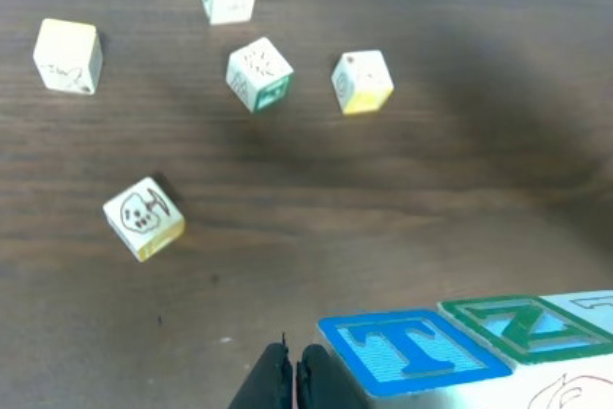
<question>how far and which way, in camera directions (left/right, up/down, forward/back), is the whitish block at (68, 50) from the yellowish-white printed cube at (361, 79)? (in inches) Use signs: + is right and down and forward.</question>
<answer>(-6.9, -0.2, -1.7)</answer>
<question>is the yellowish-white printed cube at (361, 79) less than 1.1 in across</question>
<answer>No.</answer>
